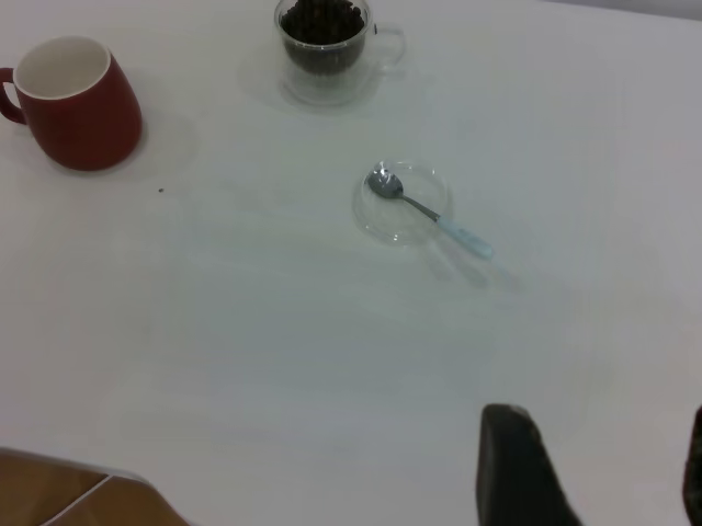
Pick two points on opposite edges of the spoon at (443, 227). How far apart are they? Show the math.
Real size: about 12.9 cm
Endpoints: (369, 172), (487, 260)
Size in the image = sqrt((487 - 369)^2 + (260 - 172)^2) = 147 px
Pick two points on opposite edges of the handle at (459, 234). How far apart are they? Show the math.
Real size: about 5.5 cm
Endpoints: (437, 219), (491, 256)
Size in the image = sqrt((491 - 437)^2 + (256 - 219)^2) = 65 px
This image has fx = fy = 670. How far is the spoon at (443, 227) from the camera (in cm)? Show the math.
Depth = focal length * real size / size in the image = 670 * 12.9 / 147 = 58.8 cm
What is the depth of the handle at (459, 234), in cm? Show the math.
Depth = focal length * real size / size in the image = 670 * 5.5 / 65 = 56.7 cm
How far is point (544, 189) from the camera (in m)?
0.58
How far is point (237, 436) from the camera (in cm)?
46.9
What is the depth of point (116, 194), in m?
0.58
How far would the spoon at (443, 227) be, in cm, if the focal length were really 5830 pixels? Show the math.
Depth = focal length * real size / size in the image = 5830 * 12.9 / 147 = 511.6 cm
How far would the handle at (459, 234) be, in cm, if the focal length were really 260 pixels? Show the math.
Depth = focal length * real size / size in the image = 260 * 5.5 / 65 = 22.0 cm
